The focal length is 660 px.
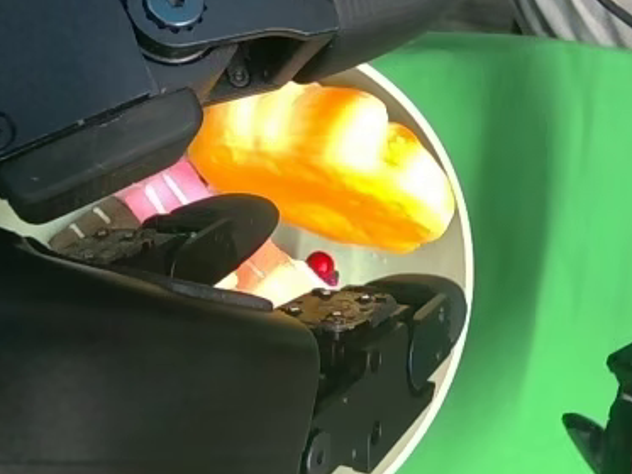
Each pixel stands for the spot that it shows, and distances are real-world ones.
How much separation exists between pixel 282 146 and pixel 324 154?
0.016m

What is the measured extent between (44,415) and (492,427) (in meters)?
0.391

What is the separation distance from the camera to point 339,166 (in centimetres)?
22.4

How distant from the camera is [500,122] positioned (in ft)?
1.268

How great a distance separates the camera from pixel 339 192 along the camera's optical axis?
23.4 cm

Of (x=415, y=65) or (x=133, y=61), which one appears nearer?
(x=133, y=61)

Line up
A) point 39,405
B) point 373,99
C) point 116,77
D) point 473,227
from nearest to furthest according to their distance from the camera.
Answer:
1. point 39,405
2. point 116,77
3. point 373,99
4. point 473,227

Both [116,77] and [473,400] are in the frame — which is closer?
[116,77]

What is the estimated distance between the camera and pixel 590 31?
0.788 metres

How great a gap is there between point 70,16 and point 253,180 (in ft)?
0.518

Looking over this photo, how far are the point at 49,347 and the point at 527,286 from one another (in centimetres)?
38.1

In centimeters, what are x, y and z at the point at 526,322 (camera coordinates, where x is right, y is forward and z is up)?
(13.4, 42.1, -5.4)

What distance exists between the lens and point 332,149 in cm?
22.3

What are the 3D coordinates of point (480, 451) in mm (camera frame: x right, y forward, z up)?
(103, 422, -134)

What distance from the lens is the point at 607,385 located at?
459mm

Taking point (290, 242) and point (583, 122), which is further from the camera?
point (583, 122)

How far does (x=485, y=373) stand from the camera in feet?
1.359

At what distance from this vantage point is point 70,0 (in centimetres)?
9.1

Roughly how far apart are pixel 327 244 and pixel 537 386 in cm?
19.3

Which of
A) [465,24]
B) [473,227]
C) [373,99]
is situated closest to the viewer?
[373,99]

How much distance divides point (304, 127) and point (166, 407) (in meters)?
0.156

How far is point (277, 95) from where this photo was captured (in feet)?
0.762

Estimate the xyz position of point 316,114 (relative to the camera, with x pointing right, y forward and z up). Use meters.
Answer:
(0.000, 0.227, 0.043)
